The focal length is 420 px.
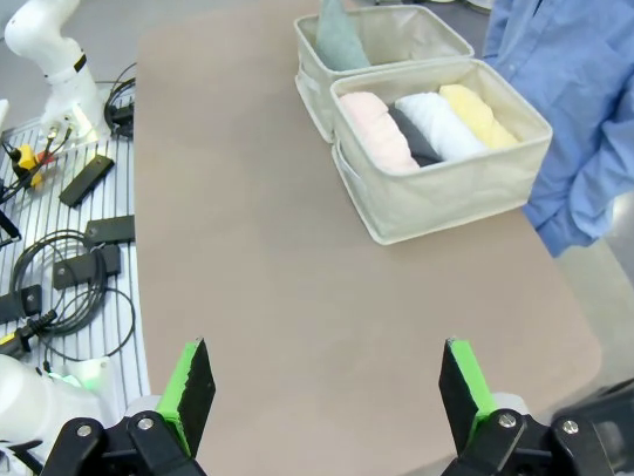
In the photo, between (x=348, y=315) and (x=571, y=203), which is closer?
(x=348, y=315)

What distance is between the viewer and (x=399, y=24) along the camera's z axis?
79.3cm

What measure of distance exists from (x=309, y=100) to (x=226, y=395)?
53.7 cm

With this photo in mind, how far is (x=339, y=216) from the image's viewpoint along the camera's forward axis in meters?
0.638

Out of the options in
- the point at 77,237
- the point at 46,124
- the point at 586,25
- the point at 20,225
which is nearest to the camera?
the point at 586,25

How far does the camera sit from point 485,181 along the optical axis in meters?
0.555

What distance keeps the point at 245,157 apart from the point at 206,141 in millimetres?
90

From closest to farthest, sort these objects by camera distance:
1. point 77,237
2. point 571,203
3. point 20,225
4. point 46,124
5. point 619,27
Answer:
point 619,27, point 571,203, point 77,237, point 20,225, point 46,124

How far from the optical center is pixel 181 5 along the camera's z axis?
3030mm

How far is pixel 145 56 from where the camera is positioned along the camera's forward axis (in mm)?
937

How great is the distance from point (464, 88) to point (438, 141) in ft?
0.475

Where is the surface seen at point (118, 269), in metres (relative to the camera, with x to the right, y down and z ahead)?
(-0.380, 0.060, 0.759)

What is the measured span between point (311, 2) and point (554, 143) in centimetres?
76.2

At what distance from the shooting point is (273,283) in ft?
1.892

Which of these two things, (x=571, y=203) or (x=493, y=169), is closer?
(x=493, y=169)

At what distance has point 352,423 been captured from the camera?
468 mm

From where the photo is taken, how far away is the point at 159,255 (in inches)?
23.85

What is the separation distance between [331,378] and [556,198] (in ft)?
1.862

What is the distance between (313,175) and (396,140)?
163 mm

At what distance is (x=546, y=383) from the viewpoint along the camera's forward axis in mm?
478

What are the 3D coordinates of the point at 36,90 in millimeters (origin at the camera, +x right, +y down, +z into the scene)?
(-2011, -1052, 2467)

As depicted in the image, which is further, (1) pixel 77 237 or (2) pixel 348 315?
(1) pixel 77 237

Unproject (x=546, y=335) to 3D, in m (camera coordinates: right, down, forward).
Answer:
(0.314, 0.134, 0.516)
